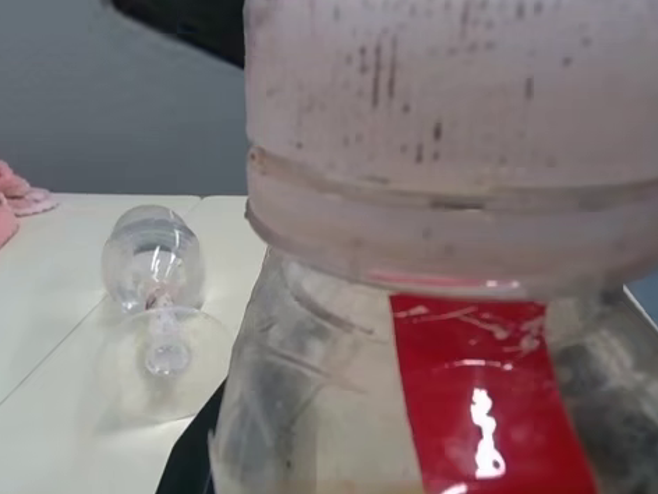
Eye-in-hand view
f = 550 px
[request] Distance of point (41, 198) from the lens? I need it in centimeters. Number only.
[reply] 69
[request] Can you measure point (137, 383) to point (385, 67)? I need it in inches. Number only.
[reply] 12
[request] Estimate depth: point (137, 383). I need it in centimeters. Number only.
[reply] 34
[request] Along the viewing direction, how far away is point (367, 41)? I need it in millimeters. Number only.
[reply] 75
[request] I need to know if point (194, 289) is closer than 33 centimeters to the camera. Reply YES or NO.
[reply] NO
